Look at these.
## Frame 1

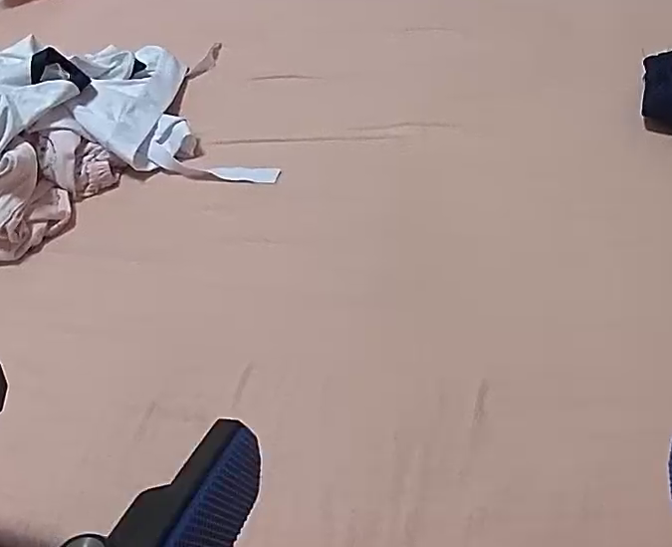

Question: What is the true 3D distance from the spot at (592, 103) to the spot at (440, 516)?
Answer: roughly 38 centimeters

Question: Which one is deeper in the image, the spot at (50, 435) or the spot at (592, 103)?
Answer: the spot at (592, 103)

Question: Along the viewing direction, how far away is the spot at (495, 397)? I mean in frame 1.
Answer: roughly 33 centimeters

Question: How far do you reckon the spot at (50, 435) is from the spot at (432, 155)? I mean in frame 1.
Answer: roughly 36 centimeters

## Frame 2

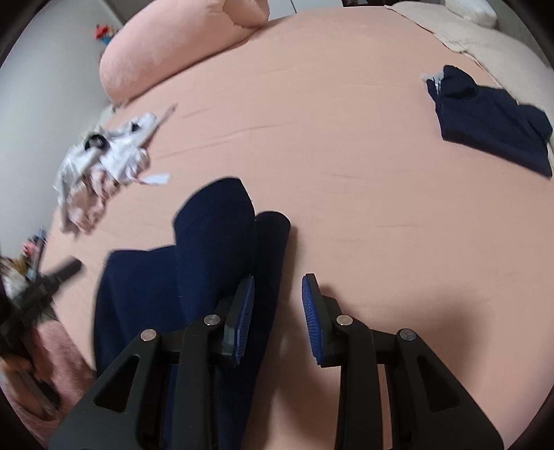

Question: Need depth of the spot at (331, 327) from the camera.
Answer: roughly 7 centimeters

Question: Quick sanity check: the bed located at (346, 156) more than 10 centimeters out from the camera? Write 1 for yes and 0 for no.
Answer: 1

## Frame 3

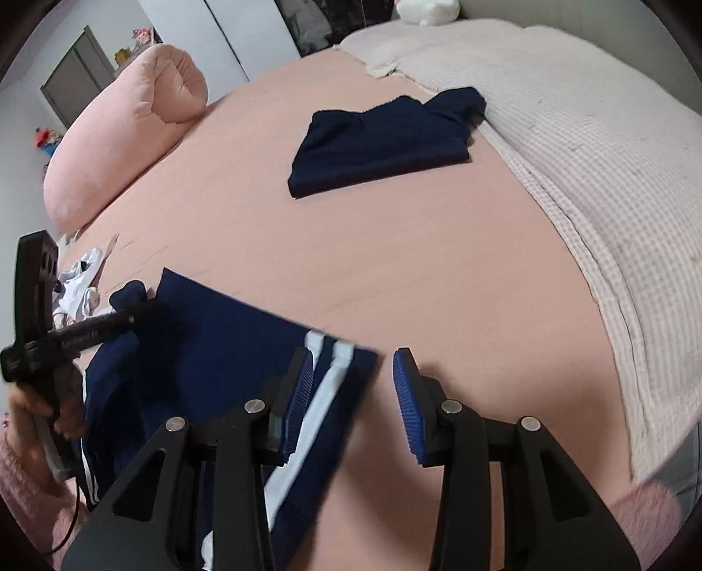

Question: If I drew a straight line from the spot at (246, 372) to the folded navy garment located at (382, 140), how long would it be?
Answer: roughly 25 centimeters

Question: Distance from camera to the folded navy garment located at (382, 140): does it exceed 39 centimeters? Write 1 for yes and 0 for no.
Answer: 0

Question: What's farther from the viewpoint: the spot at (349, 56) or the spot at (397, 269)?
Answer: the spot at (349, 56)

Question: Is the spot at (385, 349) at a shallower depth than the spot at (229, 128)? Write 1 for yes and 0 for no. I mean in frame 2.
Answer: 1

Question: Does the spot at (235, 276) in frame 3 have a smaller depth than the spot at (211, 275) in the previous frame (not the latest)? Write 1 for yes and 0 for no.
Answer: 0

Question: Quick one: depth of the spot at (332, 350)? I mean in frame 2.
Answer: roughly 7 centimeters

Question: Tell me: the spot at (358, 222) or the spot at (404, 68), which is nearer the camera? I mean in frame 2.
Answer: the spot at (358, 222)

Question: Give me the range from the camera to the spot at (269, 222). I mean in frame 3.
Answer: roughly 26 centimeters

